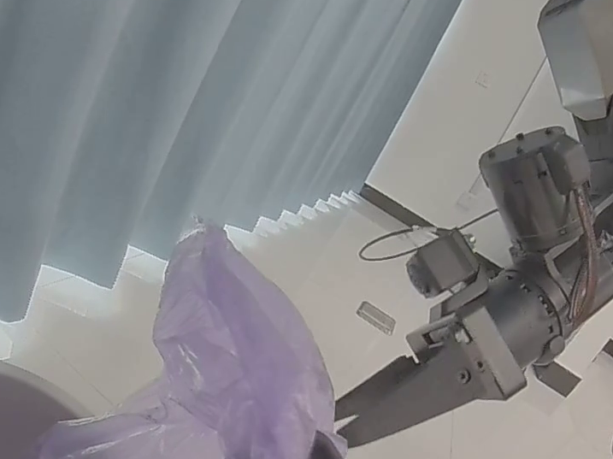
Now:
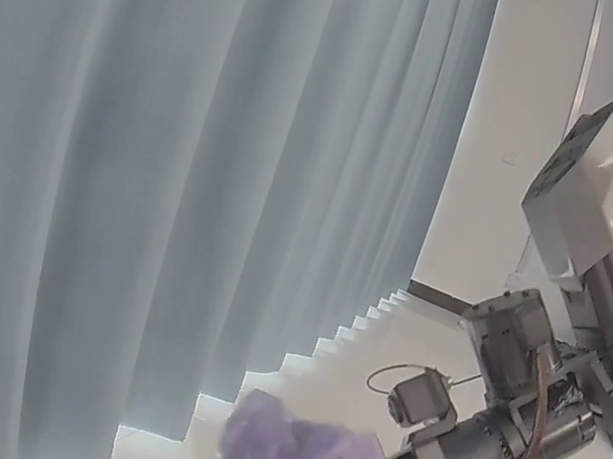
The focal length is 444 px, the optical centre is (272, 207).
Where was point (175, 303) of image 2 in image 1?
[115, 142]
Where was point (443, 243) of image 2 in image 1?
[401, 156]
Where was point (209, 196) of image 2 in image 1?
[161, 31]
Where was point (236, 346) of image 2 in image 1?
[172, 203]
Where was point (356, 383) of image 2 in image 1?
[295, 266]
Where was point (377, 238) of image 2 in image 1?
[335, 129]
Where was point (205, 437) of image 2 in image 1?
[137, 293]
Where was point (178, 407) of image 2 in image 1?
[107, 254]
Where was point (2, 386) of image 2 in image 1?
out of view
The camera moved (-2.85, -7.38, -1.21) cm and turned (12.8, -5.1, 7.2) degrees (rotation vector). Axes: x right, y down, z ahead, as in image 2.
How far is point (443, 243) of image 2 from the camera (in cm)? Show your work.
Same point in image 1: (401, 156)
Lens distortion: too large to triangulate
Depth ~ 247.6 cm
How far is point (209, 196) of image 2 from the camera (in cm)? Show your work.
Same point in image 1: (161, 31)
Lens distortion: too large to triangulate
Depth ~ 63.5 cm
